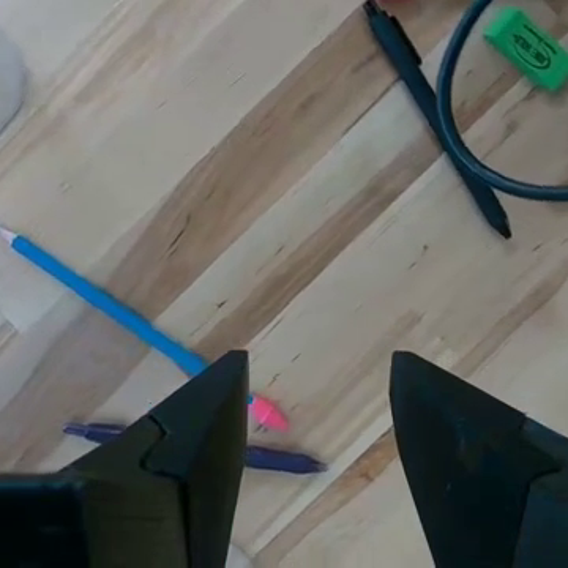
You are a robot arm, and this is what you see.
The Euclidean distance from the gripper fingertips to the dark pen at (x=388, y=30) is 228 mm.
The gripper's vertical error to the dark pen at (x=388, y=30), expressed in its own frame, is 92 mm up.
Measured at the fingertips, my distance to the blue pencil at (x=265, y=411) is 178 mm.
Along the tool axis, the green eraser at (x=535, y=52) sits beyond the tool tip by 204 mm.
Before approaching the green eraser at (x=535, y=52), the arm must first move 126 mm right and 82 mm up.
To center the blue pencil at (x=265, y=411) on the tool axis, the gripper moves 19 mm left and 103 mm down.
